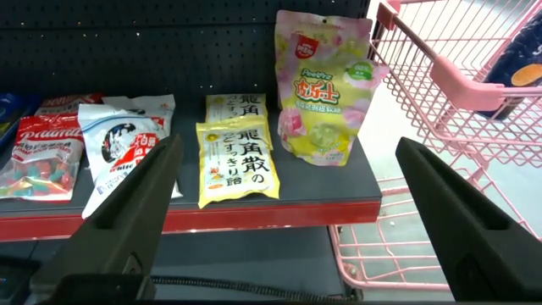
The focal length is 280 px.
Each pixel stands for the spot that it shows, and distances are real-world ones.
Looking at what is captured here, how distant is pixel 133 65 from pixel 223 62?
178 mm

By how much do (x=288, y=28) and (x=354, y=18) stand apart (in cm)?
13.1

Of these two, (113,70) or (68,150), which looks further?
(113,70)

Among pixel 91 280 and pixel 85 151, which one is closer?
pixel 91 280

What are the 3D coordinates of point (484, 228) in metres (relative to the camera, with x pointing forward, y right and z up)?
(0.079, 0.062, -0.021)

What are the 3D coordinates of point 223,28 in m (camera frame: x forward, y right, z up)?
(0.507, -0.084, 0.232)

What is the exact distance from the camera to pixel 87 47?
0.515 m

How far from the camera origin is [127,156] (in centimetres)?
42.9

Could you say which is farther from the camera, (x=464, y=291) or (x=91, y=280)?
(x=464, y=291)

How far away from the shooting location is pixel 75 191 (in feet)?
1.441

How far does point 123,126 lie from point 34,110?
0.273 m

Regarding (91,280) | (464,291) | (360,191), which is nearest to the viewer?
(91,280)

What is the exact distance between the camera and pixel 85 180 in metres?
0.452

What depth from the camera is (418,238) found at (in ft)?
2.835

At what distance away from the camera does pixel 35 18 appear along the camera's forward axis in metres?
0.476

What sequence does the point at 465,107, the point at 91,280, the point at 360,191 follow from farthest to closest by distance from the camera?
the point at 360,191
the point at 465,107
the point at 91,280

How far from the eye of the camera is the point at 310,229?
0.806m

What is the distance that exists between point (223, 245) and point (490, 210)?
2.475 ft

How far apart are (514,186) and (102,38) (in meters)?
1.488

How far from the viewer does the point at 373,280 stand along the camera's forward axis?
732mm

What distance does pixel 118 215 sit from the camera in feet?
0.275

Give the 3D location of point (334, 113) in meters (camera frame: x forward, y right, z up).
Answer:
(0.429, 0.098, 0.064)

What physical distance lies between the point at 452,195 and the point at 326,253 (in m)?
0.724
